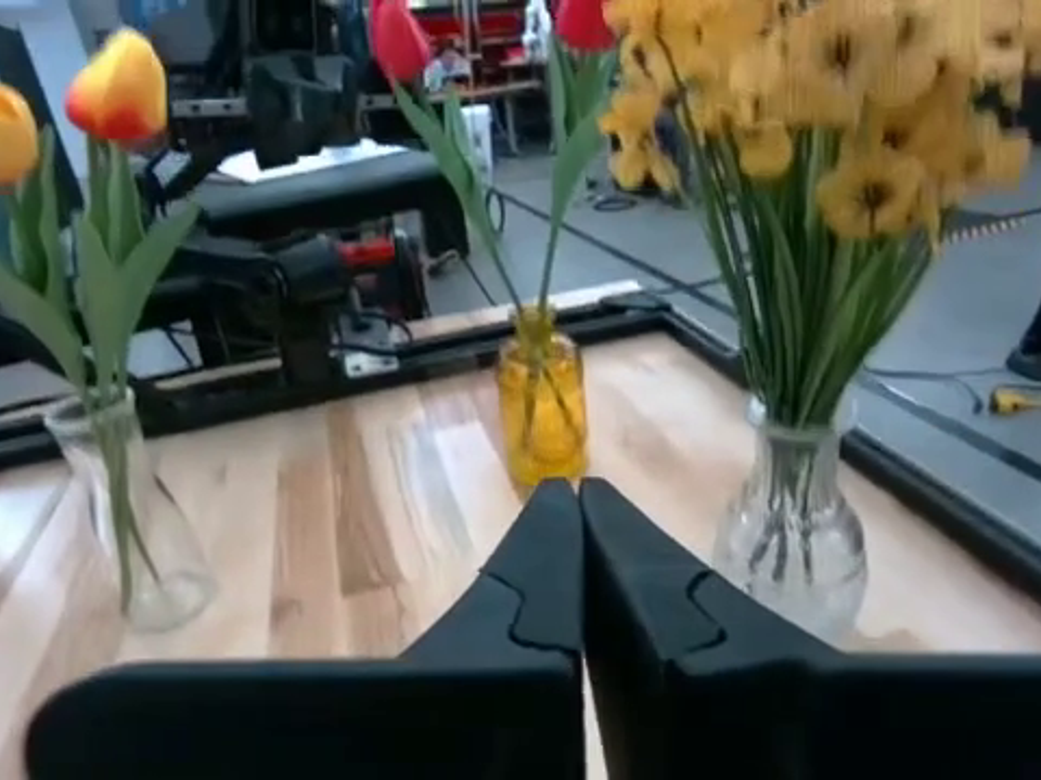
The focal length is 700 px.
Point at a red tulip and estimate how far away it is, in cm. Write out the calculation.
Location: (395, 31)
Opposite edges: (371, 41), (426, 41)
Apparent size = 426 - 371 = 55 px
Actual size ~ 3.1 cm
Distance from the camera = focal length * actual size / apparent size = 700 * 3.1 / 55 = 39.5 cm
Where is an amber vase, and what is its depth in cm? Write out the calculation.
Location: (538, 356)
Opposite edges: (499, 400), (583, 391)
Apparent size = sqrt((583 - 499)**2 + (400 - 391)**2) = 84 px
Actual size ~ 6.2 cm
Distance from the camera = focal length * actual size / apparent size = 700 * 6.2 / 84 = 51.7 cm
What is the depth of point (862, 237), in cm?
25.7
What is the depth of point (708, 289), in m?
3.321
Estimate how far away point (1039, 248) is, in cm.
341.4
